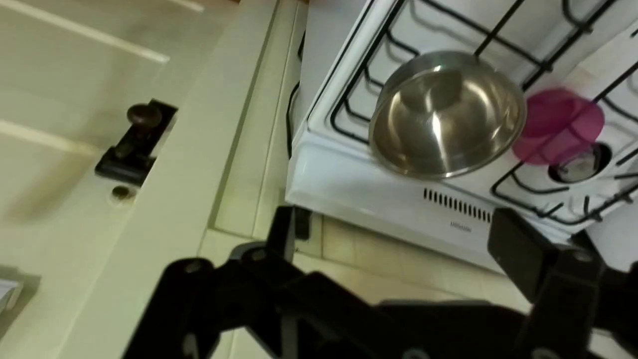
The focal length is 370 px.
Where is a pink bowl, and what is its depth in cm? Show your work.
Position in the image: (558, 124)
Endpoints: (548, 165), (572, 91)
Apparent size = sqrt((572 - 548)^2 + (165 - 91)^2) = 78 px
True size ≈ 10.5 cm
Distance = focal length * true size / apparent size = 370 * 10.5 / 78 = 49.8 cm
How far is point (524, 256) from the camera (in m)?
0.133
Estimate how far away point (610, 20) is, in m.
0.445
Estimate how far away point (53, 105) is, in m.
0.695
